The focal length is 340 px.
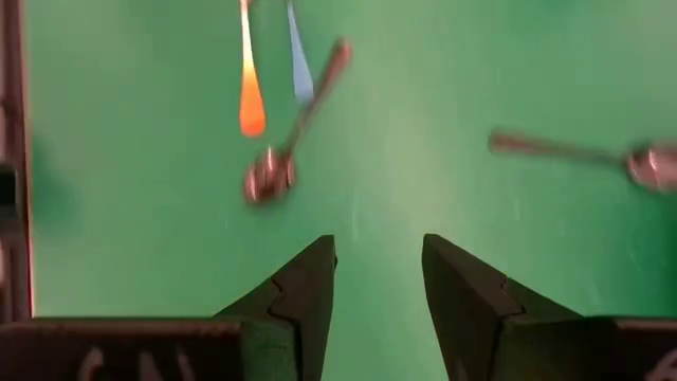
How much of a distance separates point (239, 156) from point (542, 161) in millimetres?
270

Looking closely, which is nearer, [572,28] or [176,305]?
[176,305]

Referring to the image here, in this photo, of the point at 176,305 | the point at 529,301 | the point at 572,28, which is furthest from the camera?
the point at 572,28

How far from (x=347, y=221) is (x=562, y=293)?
0.188 m

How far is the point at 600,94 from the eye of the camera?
0.319 m

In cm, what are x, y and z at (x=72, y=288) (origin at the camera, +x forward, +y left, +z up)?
(28.6, 22.5, -8.0)

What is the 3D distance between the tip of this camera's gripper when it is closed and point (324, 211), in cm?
19.1

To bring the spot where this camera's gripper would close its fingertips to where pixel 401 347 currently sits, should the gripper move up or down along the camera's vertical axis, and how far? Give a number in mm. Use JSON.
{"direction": "down", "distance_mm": 106}

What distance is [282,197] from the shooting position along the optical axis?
300mm

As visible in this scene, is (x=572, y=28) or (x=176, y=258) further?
(x=572, y=28)

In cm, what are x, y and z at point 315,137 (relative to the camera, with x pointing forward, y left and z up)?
(31.1, 2.3, 5.0)

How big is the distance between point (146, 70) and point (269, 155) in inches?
5.79

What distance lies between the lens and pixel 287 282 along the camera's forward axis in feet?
0.241

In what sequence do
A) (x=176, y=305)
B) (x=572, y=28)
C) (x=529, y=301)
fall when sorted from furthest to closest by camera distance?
(x=572, y=28) > (x=176, y=305) > (x=529, y=301)

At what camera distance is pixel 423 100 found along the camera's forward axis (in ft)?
1.042

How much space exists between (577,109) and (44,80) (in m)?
0.499

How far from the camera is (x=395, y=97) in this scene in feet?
1.044

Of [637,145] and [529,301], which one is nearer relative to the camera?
[529,301]

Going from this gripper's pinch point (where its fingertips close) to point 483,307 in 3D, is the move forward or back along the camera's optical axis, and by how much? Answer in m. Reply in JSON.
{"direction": "back", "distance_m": 0.042}

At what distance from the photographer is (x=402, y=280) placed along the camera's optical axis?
28.7 centimetres

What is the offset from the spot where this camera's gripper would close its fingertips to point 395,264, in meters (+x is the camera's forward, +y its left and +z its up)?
(0.180, -0.034, -0.041)

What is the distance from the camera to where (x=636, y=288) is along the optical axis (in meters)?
0.286

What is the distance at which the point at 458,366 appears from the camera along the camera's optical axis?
0.079 meters

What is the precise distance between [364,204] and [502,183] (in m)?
0.123

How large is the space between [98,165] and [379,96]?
0.260m

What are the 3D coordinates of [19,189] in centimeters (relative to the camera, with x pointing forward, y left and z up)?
(28.9, 27.3, 0.2)

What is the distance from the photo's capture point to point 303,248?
292 mm
